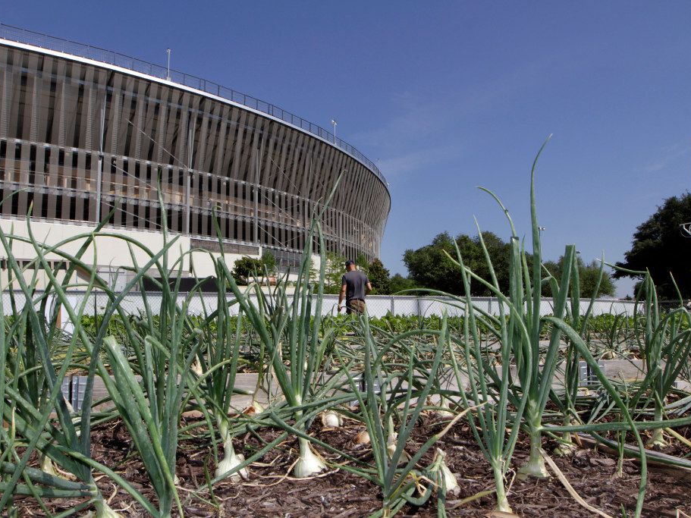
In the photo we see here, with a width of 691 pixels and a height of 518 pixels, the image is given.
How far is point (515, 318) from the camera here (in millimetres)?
1284

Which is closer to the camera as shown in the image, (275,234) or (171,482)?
(171,482)

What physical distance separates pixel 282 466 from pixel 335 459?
16 centimetres

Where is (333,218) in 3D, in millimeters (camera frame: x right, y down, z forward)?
(-1271, -4225, 53641)

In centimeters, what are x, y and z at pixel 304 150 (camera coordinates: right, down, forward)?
(-386, -1017, 4873)

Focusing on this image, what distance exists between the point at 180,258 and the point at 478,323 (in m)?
2.25

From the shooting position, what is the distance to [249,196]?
45.8 m

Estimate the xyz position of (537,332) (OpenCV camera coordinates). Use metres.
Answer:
(0.46, 0.18, 1.25)

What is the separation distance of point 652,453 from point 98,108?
40.9 metres

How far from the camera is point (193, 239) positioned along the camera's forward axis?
133 ft

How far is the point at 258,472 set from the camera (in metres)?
1.42

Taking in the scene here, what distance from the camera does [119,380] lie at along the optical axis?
3.22ft

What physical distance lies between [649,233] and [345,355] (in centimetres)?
4431

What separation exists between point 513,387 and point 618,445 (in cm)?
28

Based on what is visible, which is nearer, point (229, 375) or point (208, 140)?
point (229, 375)

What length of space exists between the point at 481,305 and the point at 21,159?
111ft

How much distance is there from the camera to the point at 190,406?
1.63m

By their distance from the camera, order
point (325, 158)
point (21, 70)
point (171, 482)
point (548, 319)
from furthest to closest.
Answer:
point (325, 158) > point (21, 70) > point (548, 319) > point (171, 482)

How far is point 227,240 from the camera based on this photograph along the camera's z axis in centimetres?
4312

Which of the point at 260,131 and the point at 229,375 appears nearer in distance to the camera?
the point at 229,375

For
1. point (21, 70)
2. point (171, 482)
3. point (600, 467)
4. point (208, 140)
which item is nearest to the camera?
point (171, 482)

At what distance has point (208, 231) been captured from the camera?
44.0 m

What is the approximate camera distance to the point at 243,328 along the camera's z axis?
4247mm
